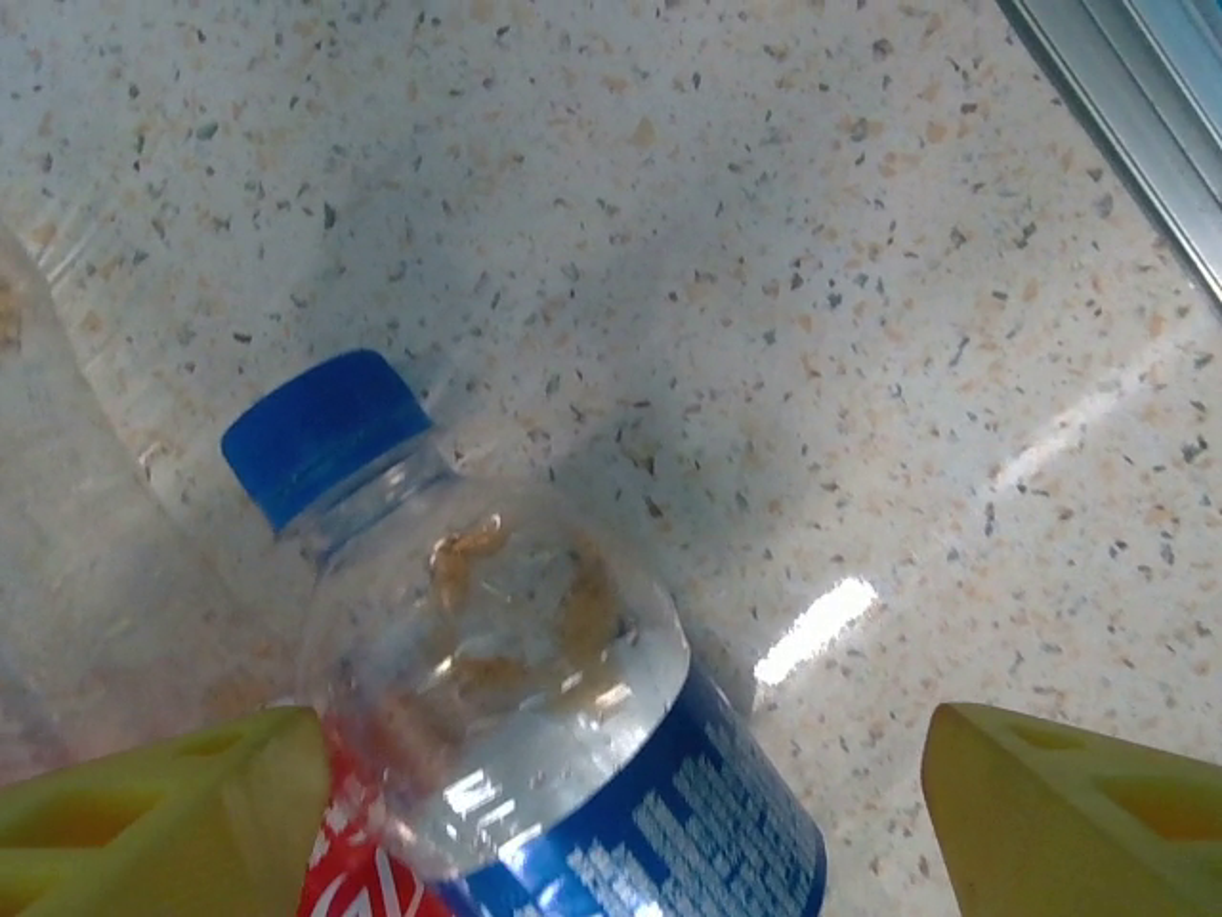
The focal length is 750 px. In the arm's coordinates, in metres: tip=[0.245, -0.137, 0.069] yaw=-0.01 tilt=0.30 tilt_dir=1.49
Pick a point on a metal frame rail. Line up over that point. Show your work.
Metal frame rail: pixel (1146, 96)
Where the gripper would land: (615, 590)
Offset right in the picture: about 0.098 m
Offset up in the picture: about 0.094 m
Picture right, in the arm's axes = (cos(yaw), sin(yaw)) = (cos(-0.01), sin(-0.01)) = (1.000, -0.010)
Picture up, in the arm's axes = (-sin(yaw), cos(yaw)) = (0.010, 1.000)
Move = offset right * picture right + offset up * picture up = 0.098 * (1.000, -0.010) + 0.094 * (0.010, 1.000) = (0.099, 0.093) m
New position = tip + move = (0.245, -0.137) + (0.099, 0.093) = (0.344, -0.044) m
Distance to move = sqrt(0.099^2 + 0.093^2) = 0.136 m
Lined up to begin with (within 0.02 m)? 0.136 >= 0.02, so no
